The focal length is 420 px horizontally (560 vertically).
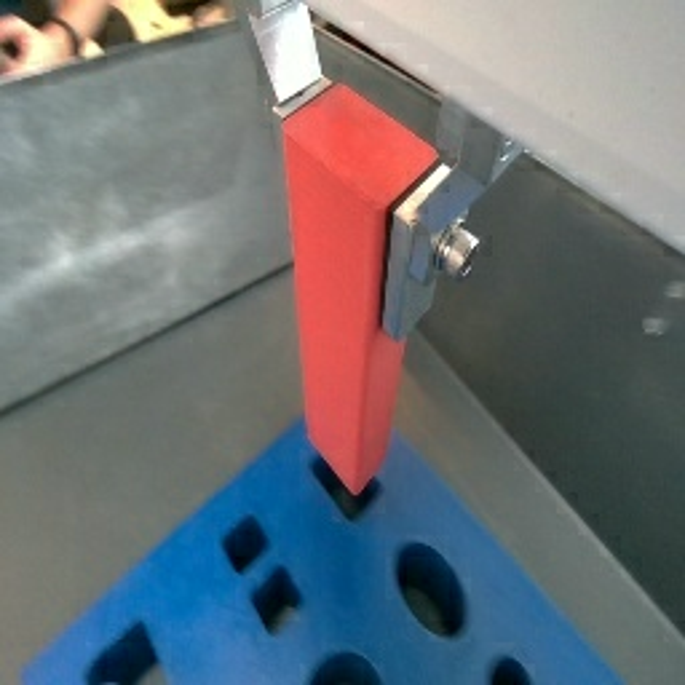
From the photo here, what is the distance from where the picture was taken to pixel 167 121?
43.0 centimetres

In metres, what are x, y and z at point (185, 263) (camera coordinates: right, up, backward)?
(-0.153, 0.061, -0.428)

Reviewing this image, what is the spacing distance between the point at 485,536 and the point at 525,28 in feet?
0.748

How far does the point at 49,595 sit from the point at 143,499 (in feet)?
0.236

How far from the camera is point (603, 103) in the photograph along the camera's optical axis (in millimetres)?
60

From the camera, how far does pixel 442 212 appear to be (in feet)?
0.353

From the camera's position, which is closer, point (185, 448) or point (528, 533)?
point (528, 533)

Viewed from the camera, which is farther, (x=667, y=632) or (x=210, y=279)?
(x=210, y=279)

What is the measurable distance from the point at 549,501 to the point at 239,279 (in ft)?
1.076

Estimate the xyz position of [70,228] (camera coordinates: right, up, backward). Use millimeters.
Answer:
(-250, 81, -392)

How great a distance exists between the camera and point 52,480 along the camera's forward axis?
331mm

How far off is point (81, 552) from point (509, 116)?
34.4 centimetres

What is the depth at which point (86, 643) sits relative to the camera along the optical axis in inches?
8.68

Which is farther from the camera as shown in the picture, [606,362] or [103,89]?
[103,89]

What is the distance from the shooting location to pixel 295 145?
0.120 meters

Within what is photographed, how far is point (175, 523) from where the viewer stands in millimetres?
310

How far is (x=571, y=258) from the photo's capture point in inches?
10.91

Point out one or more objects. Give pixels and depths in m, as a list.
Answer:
- board (231, 616): 0.226 m
- block (343, 311): 0.145 m
